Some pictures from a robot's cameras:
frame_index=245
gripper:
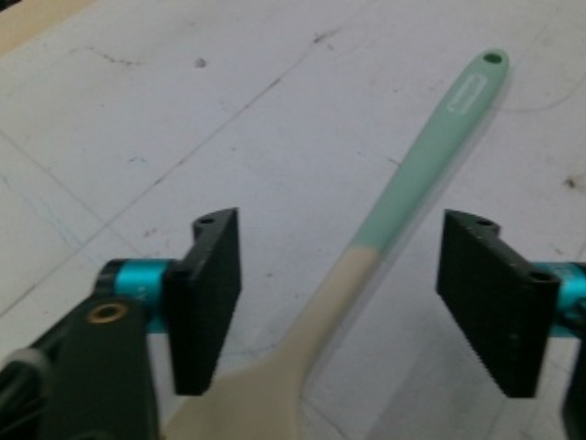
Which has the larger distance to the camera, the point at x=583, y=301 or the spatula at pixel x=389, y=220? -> the spatula at pixel x=389, y=220
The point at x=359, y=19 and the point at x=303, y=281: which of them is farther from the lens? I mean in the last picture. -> the point at x=359, y=19
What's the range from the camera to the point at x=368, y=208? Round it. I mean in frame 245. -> approximately 13 cm
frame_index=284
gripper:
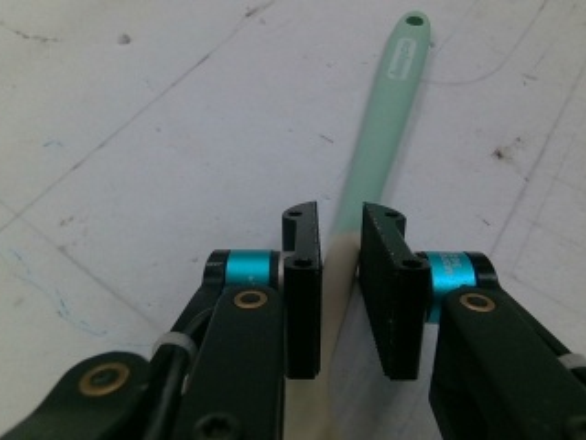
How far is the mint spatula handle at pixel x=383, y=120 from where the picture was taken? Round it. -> approximately 13 cm
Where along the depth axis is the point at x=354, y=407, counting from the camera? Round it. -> approximately 9 cm
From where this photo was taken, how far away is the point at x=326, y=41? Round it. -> approximately 16 cm
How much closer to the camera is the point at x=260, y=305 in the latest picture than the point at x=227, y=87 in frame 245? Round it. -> 10 cm
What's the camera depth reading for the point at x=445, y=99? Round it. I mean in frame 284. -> approximately 14 cm
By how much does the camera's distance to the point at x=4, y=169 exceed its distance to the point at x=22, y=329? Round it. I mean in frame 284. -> approximately 3 cm
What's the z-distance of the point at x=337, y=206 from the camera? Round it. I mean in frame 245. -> approximately 13 cm
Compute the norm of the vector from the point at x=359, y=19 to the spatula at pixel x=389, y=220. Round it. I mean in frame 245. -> approximately 11 cm
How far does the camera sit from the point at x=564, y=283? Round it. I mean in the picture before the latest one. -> approximately 7 cm
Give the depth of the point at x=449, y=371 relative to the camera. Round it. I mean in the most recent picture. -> approximately 7 cm
